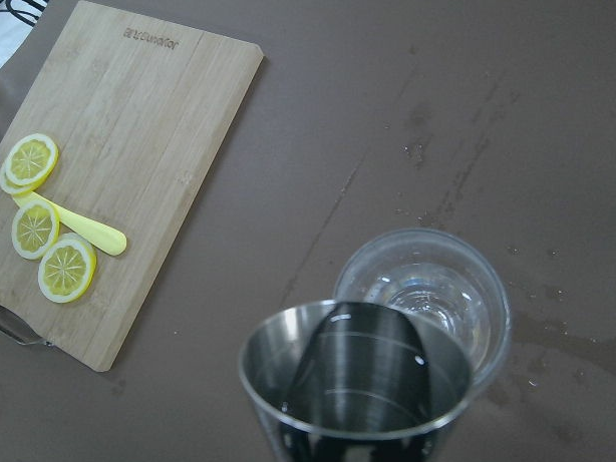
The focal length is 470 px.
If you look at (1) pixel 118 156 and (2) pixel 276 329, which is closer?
(2) pixel 276 329

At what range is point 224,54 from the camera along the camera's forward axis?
44.5 centimetres

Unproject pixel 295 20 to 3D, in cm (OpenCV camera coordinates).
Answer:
(-1.2, -20.4, 45.3)

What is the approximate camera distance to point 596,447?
30.5 centimetres

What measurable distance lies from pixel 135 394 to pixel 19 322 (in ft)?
0.484

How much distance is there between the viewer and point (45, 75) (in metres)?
0.500

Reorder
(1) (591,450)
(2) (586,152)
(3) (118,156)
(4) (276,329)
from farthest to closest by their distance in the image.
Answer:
(3) (118,156)
(2) (586,152)
(1) (591,450)
(4) (276,329)

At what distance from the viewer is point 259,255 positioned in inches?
15.83

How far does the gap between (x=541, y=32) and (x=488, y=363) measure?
0.311 meters

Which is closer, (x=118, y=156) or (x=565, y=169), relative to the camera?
(x=565, y=169)

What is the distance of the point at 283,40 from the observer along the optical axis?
45.1cm

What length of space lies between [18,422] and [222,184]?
0.288 metres

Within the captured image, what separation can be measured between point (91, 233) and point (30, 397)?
0.538 feet

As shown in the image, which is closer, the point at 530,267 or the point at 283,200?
the point at 530,267

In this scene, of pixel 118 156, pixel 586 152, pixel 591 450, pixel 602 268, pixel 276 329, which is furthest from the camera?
pixel 118 156

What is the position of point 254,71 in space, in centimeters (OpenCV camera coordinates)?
(-5.1, -15.2, 44.5)

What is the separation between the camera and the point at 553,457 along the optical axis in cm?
31.0

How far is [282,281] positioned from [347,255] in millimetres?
59

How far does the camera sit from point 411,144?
15.38 inches

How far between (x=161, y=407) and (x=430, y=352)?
0.285 metres

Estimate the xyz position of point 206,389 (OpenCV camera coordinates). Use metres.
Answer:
(-0.084, 0.131, 0.385)

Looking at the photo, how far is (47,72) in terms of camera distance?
0.500 m

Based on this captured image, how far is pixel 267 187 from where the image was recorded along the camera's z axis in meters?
0.416
